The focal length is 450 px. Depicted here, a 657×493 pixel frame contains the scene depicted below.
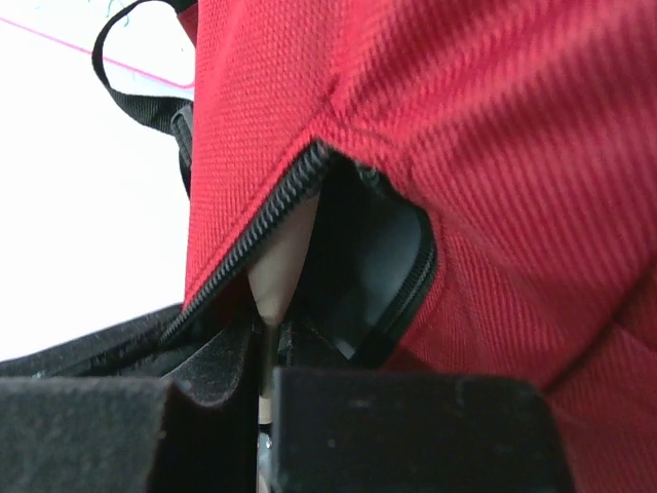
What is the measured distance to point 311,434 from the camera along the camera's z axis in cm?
3.1

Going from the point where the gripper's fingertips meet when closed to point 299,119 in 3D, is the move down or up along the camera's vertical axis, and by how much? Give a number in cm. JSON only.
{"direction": "up", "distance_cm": 4.0}

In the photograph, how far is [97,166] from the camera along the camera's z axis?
589 millimetres

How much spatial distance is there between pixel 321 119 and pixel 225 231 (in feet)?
0.106

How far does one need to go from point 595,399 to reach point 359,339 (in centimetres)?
4.9

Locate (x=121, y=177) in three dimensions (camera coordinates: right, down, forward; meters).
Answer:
(-0.287, -0.096, 0.598)

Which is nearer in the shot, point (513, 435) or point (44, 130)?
point (513, 435)

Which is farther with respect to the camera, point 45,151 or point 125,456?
point 45,151

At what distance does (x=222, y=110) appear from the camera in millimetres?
91

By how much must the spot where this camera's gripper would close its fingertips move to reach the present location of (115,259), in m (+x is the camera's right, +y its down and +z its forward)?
(-0.283, -0.001, 0.459)

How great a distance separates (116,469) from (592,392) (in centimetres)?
8.1

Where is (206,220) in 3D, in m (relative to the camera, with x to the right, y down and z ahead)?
(-0.027, -0.006, 0.098)

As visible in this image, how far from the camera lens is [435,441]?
0.031 m

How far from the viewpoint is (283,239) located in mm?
100

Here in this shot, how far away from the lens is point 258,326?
0.357 ft

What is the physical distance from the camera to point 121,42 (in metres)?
0.502

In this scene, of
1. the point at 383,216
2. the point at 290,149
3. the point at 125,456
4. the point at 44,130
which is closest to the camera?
the point at 125,456

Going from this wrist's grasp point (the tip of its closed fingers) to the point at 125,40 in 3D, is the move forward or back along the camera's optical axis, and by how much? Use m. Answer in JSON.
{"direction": "forward", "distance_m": 0.351}

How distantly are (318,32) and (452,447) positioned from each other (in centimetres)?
6.3

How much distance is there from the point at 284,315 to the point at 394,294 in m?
0.031

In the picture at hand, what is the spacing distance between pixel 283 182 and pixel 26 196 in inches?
24.72

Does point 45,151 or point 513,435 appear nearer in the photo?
point 513,435

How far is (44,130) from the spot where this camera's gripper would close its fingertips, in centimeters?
57.6

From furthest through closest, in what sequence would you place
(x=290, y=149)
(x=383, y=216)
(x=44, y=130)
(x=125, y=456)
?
(x=44, y=130)
(x=383, y=216)
(x=290, y=149)
(x=125, y=456)

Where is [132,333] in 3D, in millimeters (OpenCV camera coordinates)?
(-47, 21, 104)

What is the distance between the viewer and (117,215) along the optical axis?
0.604 metres

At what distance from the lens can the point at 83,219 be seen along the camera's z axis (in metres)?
0.591
